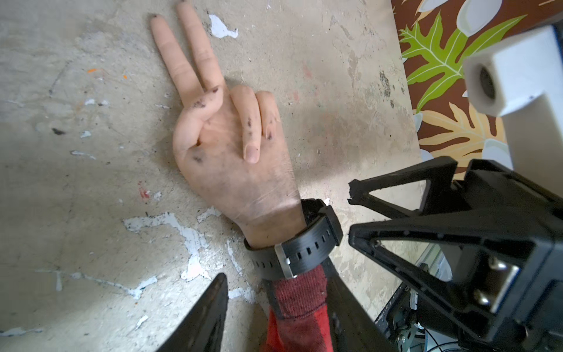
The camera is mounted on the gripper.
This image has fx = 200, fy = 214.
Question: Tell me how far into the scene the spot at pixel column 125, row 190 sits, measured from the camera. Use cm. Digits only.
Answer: 13

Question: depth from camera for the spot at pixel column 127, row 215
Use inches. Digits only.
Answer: 5

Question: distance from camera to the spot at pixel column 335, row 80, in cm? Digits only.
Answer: 32

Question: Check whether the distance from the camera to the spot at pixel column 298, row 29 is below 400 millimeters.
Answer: Yep

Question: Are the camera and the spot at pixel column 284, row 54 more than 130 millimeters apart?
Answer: Yep

